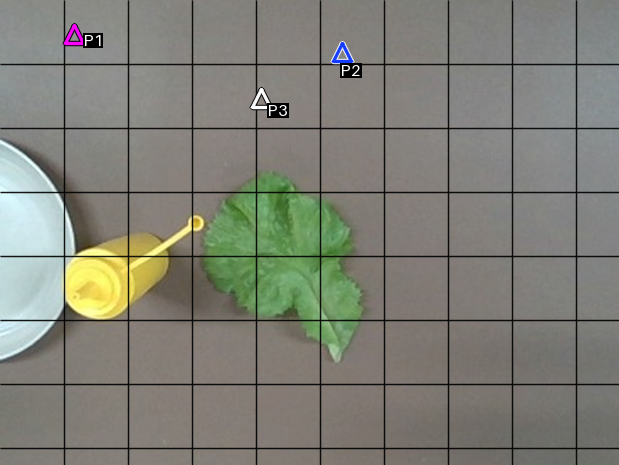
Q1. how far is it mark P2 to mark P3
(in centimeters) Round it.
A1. 8 cm

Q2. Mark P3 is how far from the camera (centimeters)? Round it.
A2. 55 cm

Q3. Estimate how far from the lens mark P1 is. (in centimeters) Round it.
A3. 54 cm

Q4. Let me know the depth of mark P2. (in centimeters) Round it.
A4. 55 cm

